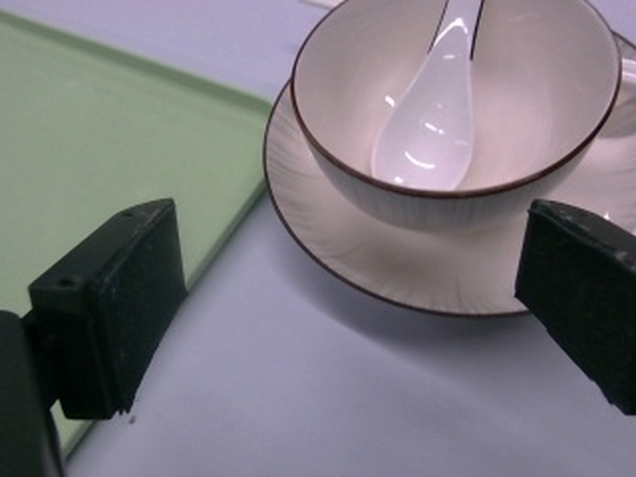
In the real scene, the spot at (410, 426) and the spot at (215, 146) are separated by 181 mm, point to point.
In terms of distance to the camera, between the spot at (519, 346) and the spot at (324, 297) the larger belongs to the spot at (324, 297).
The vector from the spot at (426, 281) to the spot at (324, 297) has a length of 47 mm.
